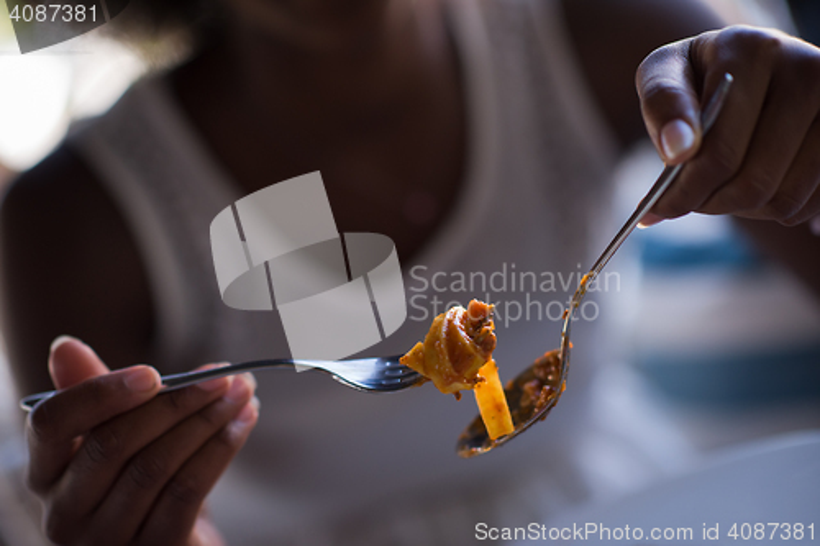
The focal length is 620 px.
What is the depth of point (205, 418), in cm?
30.9
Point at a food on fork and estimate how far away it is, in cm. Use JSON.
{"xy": [464, 361], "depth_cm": 26.7}
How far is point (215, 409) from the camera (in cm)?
30.9
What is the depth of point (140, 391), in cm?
28.3
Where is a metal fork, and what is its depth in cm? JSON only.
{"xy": [335, 369], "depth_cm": 28.9}
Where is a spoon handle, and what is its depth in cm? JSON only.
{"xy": [663, 179], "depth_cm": 23.0}
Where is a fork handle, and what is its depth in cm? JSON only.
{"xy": [191, 376], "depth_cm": 28.4}
